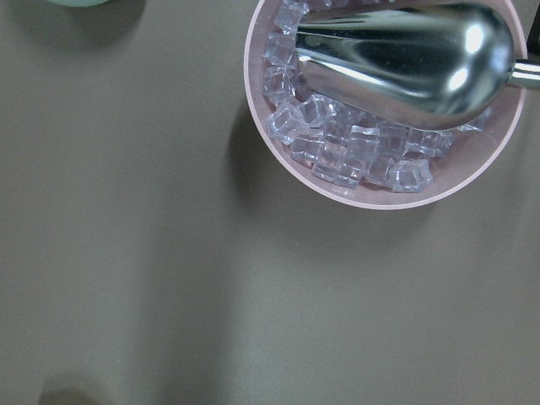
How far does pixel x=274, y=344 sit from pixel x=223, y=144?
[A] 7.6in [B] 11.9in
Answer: [A] 7.6in
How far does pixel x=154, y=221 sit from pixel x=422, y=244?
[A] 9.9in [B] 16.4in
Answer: [A] 9.9in
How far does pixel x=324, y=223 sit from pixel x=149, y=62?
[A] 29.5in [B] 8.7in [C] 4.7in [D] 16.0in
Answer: [B] 8.7in
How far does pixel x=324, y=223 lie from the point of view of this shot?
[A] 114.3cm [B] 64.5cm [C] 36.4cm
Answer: [C] 36.4cm
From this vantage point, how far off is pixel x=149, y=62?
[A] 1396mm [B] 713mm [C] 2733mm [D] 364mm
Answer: [D] 364mm
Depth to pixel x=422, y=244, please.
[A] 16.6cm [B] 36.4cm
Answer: [B] 36.4cm
